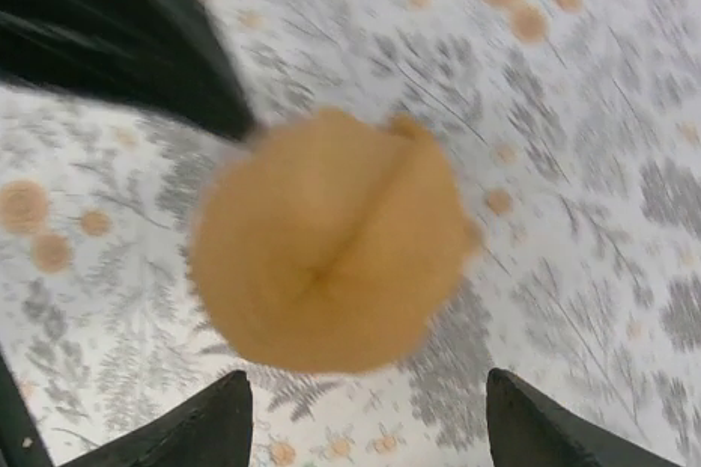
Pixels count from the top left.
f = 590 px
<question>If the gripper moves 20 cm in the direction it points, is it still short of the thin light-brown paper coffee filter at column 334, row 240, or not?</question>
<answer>no</answer>
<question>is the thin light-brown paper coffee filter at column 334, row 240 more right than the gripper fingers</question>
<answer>no</answer>
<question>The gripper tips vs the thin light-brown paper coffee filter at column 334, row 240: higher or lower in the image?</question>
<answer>lower</answer>
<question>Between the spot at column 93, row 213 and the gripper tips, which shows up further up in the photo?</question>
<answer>the spot at column 93, row 213</answer>
